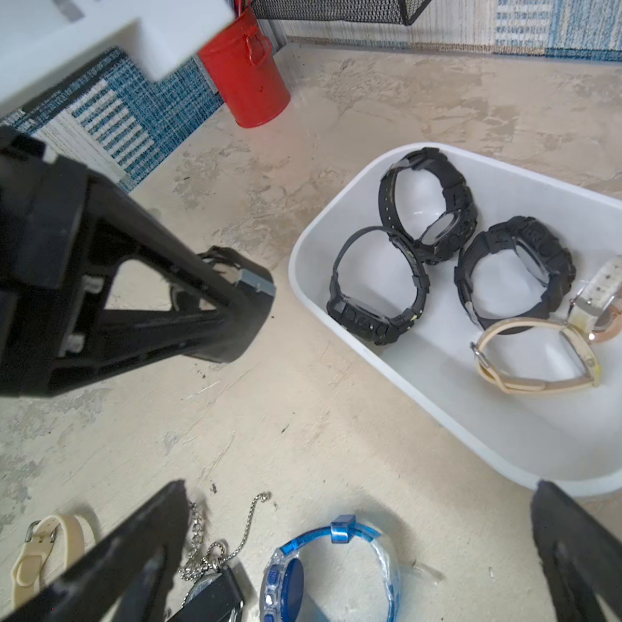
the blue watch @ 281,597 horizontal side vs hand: left
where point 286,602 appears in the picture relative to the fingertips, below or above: below
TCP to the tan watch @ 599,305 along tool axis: 4.6in
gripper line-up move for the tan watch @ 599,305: right 5.3in, up 0.0in
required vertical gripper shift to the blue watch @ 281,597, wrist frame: down 5.2in
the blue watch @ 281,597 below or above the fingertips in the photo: below
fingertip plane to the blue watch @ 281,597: 1.7in
